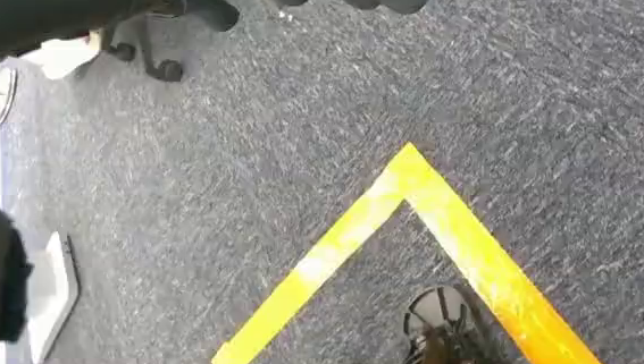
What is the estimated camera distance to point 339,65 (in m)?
0.827

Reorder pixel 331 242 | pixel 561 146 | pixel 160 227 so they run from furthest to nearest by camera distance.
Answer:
pixel 160 227, pixel 331 242, pixel 561 146

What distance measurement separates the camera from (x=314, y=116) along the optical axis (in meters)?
0.853

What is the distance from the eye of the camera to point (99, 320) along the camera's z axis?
127.1cm

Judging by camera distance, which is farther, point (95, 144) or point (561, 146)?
point (95, 144)

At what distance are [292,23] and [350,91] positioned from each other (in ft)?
0.700

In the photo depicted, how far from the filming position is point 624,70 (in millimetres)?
543

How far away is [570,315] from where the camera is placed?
556mm

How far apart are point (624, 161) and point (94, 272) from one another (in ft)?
4.128

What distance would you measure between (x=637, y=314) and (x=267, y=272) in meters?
0.565

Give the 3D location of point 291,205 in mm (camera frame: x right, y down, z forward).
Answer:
(-55, 42, 864)

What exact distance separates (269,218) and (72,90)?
3.385 feet

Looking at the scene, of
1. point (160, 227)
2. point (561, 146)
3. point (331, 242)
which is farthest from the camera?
point (160, 227)

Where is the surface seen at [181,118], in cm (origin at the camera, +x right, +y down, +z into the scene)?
(-32.6, -14.7, 111.8)

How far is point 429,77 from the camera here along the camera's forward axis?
0.705 m

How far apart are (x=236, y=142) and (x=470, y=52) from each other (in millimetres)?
500

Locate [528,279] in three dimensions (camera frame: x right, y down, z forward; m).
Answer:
(0.245, 0.116, 0.589)

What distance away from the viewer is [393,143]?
29.04 inches

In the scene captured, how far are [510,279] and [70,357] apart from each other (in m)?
1.260

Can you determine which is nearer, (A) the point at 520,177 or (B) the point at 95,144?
(A) the point at 520,177

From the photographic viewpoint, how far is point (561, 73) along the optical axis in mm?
584

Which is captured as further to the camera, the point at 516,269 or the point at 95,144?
the point at 95,144

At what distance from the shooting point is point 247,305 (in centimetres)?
90.9
